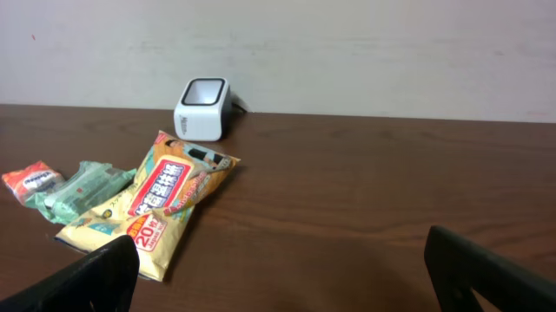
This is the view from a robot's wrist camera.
- the snack bag at pixel (x=182, y=172) forward separation from fingertips along the gripper's pointing direction: 230 millimeters
- lateral correction for the snack bag at pixel (x=182, y=172): Left
